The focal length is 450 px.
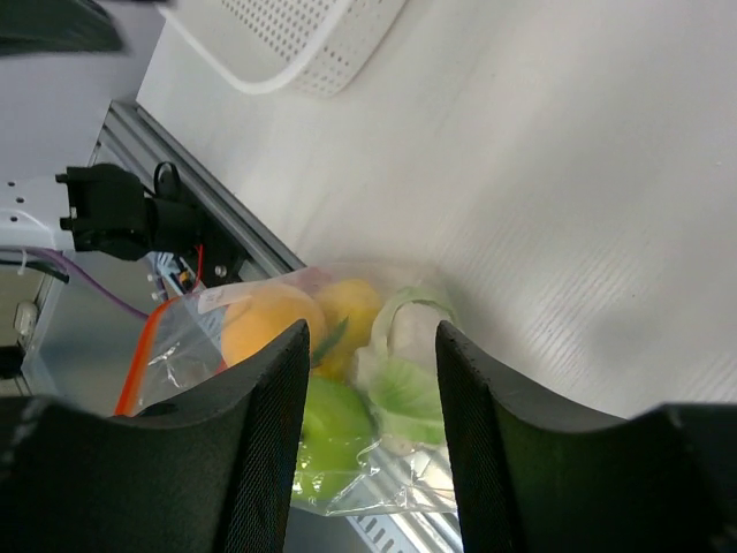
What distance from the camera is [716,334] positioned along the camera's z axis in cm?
27.0

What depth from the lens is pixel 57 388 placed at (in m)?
0.73

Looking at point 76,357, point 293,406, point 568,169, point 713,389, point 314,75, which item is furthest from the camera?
point 76,357

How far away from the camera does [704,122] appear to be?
279mm

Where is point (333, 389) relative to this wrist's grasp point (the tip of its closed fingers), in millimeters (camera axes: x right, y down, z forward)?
(-24, 64, 148)

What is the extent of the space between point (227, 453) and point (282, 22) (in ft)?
1.65

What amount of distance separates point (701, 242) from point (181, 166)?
545 millimetres

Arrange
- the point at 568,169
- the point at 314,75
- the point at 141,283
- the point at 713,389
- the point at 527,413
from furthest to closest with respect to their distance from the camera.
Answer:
the point at 141,283 → the point at 314,75 → the point at 568,169 → the point at 713,389 → the point at 527,413

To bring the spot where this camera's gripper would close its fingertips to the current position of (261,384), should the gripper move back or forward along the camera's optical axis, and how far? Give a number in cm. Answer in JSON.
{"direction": "back", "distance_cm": 5.9}

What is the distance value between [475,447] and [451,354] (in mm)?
32

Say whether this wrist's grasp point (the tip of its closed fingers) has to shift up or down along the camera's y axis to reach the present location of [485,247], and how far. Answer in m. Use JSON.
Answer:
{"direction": "up", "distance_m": 0.034}

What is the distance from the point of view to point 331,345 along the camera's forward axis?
352mm

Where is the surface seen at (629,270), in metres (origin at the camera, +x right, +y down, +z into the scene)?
(0.175, 0.001, 0.299)

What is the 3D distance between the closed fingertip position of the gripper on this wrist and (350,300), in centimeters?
20.6

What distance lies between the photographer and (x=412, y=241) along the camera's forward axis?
0.39 meters

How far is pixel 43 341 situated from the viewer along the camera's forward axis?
76.5cm

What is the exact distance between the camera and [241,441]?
7.5cm

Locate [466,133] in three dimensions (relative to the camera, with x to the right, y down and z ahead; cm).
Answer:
(7.9, -11.1, 36.7)

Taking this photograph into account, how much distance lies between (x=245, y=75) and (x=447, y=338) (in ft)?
1.18

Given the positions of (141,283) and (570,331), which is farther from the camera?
(141,283)

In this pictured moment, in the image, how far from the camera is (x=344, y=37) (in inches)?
14.21

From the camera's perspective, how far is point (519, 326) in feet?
1.11

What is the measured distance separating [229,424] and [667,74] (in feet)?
1.14

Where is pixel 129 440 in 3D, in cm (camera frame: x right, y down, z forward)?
(-2.4, 1.7, 4.4)

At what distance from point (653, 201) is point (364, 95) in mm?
261

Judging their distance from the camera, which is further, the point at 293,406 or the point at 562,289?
the point at 562,289
